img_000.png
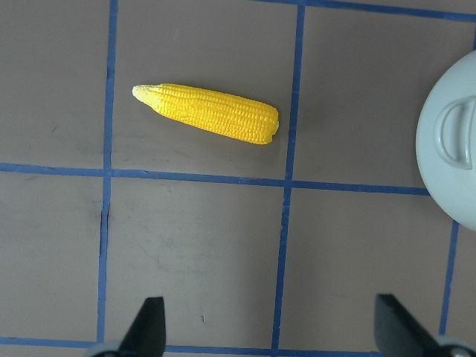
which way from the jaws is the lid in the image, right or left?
right
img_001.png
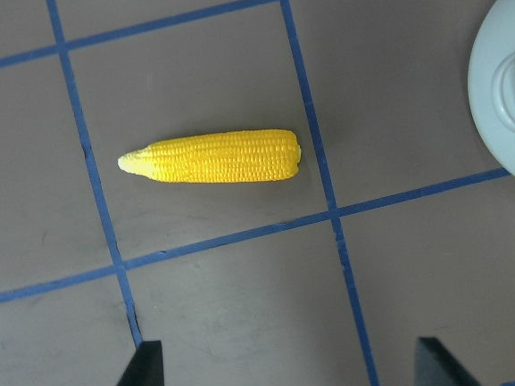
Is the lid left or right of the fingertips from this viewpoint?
right
